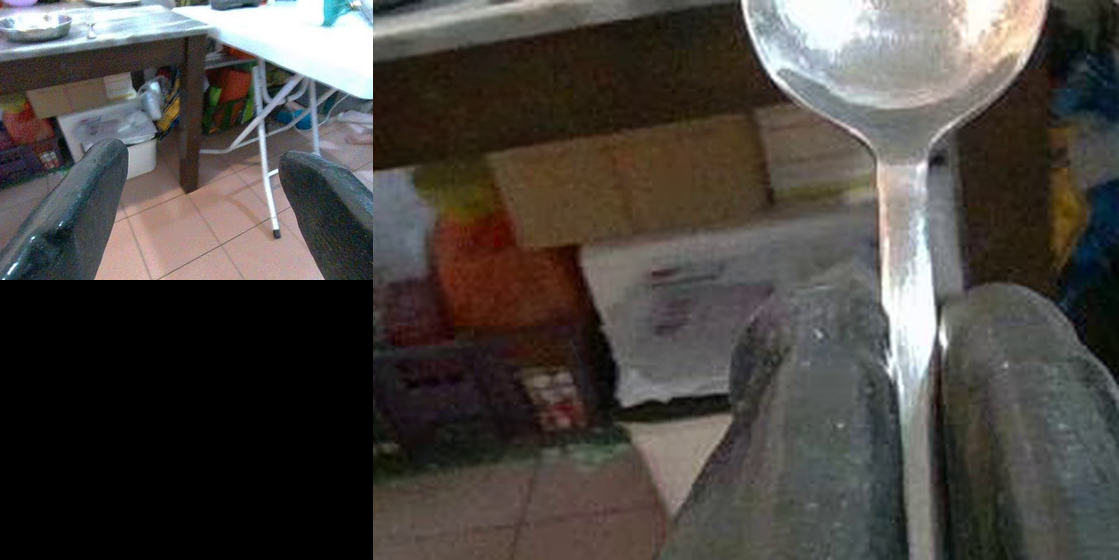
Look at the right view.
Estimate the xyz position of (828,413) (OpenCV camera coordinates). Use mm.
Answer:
(6, 9, 72)

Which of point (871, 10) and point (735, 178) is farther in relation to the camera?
point (735, 178)

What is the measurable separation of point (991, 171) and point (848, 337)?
0.594 m

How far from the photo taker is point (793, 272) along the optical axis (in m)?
1.100

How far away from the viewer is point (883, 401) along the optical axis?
0.075 metres

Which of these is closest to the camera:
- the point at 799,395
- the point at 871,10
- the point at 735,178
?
the point at 799,395

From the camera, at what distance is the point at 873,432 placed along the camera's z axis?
70 mm

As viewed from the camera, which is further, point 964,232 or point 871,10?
point 964,232

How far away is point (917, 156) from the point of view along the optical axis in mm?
119

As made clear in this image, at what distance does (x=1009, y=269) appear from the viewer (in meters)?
0.701

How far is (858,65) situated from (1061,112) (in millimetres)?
864

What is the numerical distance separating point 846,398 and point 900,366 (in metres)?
0.022

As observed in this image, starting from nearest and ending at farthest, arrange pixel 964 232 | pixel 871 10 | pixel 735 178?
pixel 871 10 < pixel 964 232 < pixel 735 178

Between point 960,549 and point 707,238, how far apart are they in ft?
3.581

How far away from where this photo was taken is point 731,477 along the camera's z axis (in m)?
0.070

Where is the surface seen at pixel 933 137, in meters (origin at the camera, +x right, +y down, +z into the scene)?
(0.022, -0.017, 0.119)

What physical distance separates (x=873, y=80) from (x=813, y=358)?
5.2cm

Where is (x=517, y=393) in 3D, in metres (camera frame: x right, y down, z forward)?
(-0.288, 0.145, 1.326)

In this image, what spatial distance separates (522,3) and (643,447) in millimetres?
578

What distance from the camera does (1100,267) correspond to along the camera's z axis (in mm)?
949

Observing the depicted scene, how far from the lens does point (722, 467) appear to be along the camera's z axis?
0.243ft

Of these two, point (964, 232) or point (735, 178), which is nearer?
point (964, 232)

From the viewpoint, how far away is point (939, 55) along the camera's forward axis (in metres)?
0.118
